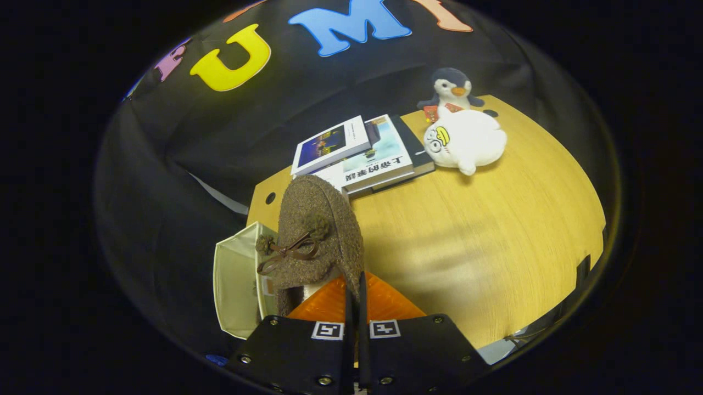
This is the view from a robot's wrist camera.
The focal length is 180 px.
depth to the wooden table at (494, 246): 24.8 centimetres
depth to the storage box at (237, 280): 34.4 centimetres
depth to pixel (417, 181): 39.8 centimetres
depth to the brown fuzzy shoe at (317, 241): 14.3 centimetres
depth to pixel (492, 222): 27.3 centimetres
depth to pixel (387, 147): 40.1 centimetres
